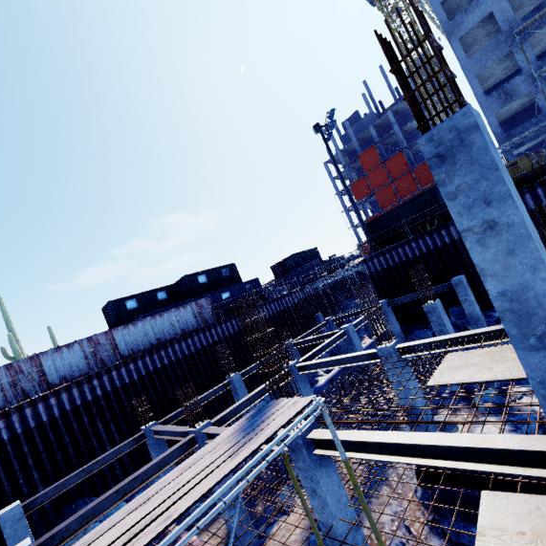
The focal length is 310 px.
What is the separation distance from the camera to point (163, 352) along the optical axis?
782 inches

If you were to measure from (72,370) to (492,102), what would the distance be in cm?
4046

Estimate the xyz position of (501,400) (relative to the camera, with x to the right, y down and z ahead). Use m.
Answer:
(8.59, 4.80, 11.16)

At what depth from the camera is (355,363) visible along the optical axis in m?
11.5

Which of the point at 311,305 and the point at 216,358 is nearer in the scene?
the point at 216,358

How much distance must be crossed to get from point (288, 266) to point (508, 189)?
43.7 m

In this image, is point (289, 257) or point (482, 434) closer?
point (482, 434)

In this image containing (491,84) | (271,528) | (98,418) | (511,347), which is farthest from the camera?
(491,84)

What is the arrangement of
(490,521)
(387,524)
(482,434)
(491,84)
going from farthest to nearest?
(491,84)
(387,524)
(482,434)
(490,521)

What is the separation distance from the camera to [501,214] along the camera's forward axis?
336 cm

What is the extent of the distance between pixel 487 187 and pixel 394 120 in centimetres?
6329

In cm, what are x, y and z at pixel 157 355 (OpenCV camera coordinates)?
(-740, 532, 1959)

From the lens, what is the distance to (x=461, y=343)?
8801 millimetres

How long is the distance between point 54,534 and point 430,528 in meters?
9.58

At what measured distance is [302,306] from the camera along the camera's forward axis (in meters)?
35.4

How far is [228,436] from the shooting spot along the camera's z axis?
4786 mm

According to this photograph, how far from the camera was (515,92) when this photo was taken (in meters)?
27.5

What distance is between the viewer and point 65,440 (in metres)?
15.3

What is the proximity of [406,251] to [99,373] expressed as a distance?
20.8m

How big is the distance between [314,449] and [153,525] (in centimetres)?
421

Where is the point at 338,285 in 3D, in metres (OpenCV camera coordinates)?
(8.88, 1.80, 41.47)

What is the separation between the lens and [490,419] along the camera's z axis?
10.0m

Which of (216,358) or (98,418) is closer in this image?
(98,418)
